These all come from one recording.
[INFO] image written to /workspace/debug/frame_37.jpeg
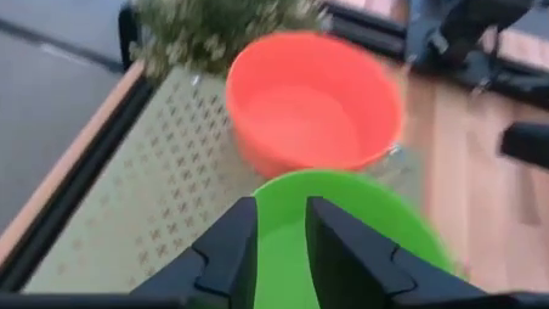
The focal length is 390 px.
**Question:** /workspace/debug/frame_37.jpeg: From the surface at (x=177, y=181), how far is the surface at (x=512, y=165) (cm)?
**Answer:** approx. 44.0 cm

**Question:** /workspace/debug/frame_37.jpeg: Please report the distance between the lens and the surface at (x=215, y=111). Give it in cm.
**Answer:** approx. 30.4 cm

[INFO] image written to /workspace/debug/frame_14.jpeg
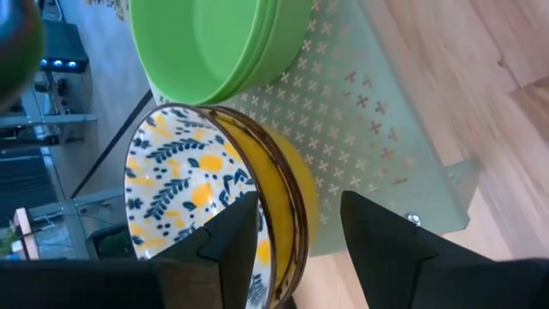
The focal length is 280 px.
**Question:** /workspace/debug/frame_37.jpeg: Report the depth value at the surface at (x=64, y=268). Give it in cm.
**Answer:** approx. 22.2 cm

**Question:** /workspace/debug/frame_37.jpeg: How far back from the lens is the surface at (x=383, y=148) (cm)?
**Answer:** approx. 25.7 cm

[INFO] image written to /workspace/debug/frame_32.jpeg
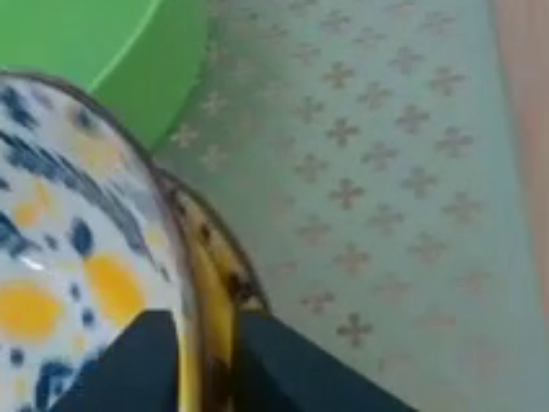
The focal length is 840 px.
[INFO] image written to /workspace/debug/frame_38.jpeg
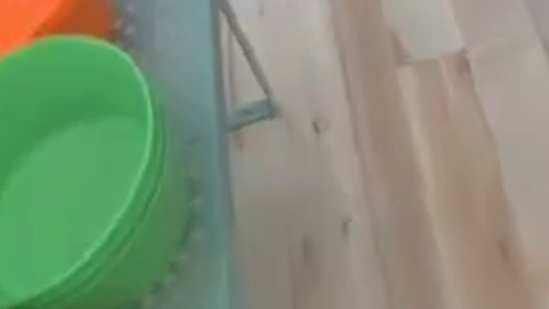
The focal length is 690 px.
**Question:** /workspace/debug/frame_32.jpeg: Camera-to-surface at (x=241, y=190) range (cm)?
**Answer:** approx. 20.6 cm

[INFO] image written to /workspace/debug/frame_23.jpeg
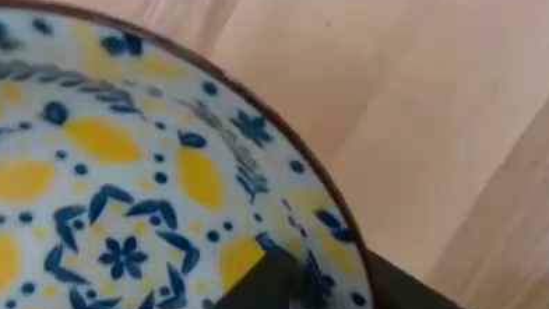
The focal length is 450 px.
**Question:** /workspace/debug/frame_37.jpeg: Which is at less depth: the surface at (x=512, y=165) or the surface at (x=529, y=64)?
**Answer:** the surface at (x=512, y=165)

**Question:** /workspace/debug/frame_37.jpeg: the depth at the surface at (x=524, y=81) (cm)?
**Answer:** approx. 58.3 cm

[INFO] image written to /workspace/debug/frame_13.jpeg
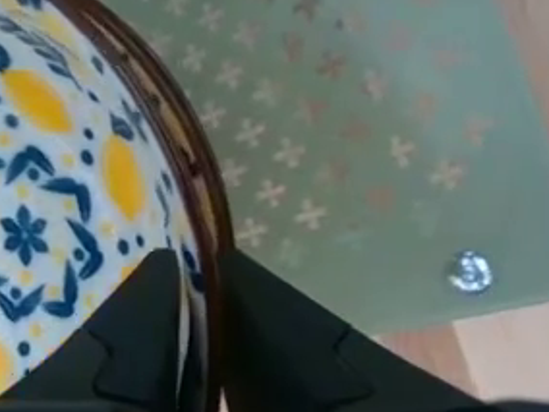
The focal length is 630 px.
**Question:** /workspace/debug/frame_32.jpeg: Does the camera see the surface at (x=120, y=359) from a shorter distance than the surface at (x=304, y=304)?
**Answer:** yes

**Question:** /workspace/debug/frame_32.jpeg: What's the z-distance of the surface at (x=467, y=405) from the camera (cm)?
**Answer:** approx. 17.1 cm

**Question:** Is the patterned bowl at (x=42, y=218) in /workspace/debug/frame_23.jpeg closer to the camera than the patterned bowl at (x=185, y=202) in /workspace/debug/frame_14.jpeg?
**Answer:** yes

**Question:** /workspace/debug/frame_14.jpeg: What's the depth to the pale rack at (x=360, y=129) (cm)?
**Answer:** approx. 15.9 cm

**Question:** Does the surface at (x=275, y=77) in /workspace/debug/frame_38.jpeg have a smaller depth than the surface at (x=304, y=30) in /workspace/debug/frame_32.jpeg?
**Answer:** no

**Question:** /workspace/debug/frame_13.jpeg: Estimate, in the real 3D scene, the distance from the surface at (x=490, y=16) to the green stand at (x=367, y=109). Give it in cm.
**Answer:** approx. 3.1 cm

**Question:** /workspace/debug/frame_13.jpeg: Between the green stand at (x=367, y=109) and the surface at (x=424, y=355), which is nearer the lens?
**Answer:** the green stand at (x=367, y=109)

